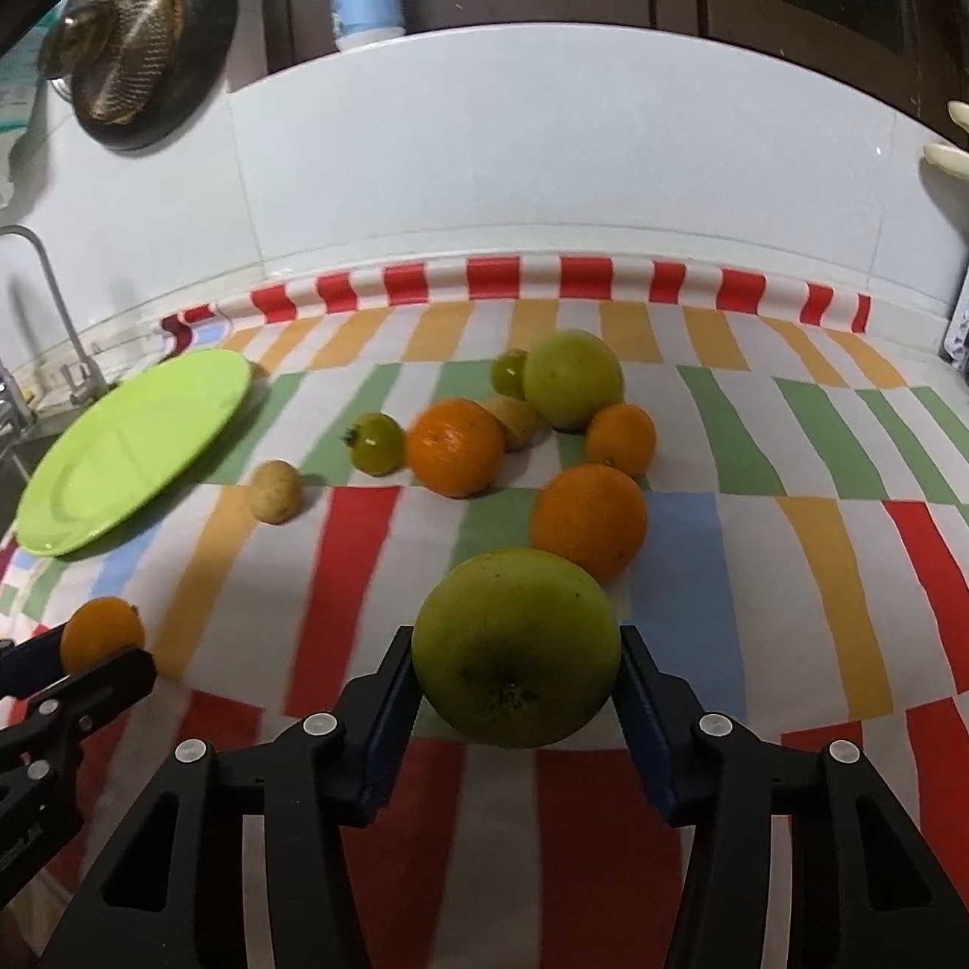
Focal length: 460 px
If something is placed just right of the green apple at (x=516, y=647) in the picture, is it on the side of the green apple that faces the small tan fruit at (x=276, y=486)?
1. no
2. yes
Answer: 1
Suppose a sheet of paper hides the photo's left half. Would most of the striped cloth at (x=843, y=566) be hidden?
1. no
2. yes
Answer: 1
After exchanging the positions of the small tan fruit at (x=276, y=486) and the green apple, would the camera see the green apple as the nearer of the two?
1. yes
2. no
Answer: 2
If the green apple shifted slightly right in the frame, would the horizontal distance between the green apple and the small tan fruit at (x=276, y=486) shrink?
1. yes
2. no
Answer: 2
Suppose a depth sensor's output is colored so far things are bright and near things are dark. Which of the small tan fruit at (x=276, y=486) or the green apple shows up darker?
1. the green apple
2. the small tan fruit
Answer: 1
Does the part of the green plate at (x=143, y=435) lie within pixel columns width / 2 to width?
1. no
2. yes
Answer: 1
